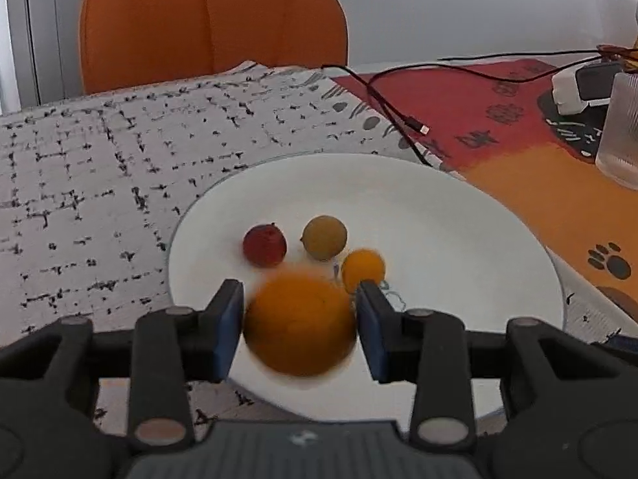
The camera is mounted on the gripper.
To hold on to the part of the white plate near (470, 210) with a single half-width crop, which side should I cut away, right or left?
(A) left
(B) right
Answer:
A
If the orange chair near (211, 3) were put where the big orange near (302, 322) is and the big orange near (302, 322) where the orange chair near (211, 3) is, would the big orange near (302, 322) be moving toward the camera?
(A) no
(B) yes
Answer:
A
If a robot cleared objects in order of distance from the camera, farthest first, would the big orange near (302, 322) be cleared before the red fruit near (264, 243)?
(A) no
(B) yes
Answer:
A
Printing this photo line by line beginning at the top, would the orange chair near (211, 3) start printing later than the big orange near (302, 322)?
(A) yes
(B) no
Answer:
B
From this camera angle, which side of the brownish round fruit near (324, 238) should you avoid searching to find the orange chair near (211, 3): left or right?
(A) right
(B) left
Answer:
A
